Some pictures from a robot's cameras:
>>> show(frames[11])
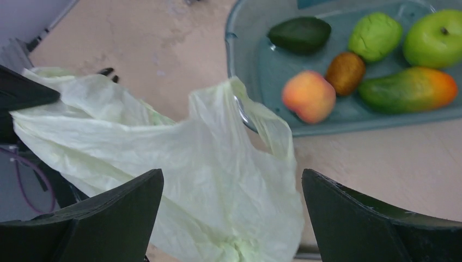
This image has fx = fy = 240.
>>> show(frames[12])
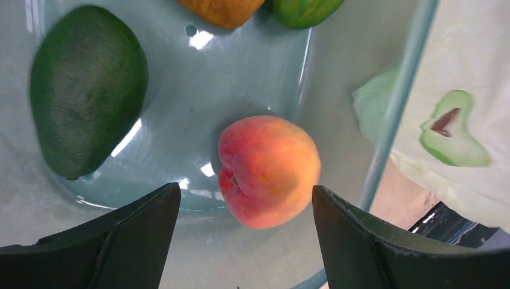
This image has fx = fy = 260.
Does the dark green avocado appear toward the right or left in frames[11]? Right.
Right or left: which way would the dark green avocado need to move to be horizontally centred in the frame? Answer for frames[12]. Right.
